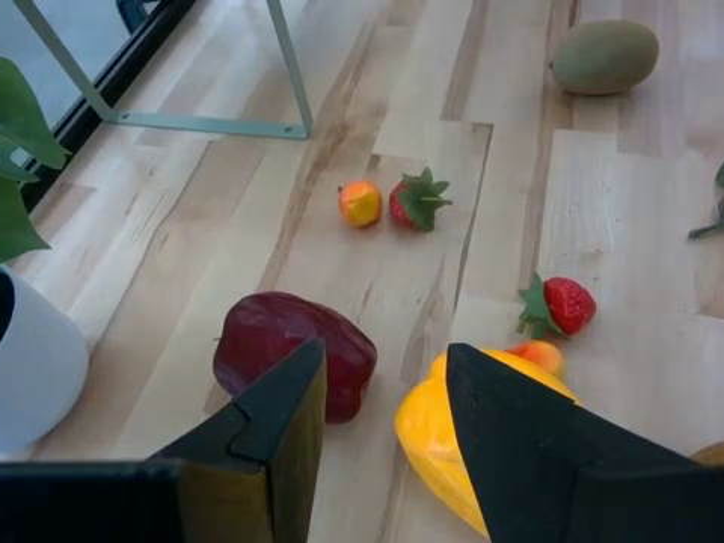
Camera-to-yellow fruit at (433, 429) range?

8.0 inches

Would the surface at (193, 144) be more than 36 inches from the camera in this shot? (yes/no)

no

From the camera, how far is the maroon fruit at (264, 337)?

9.4 inches

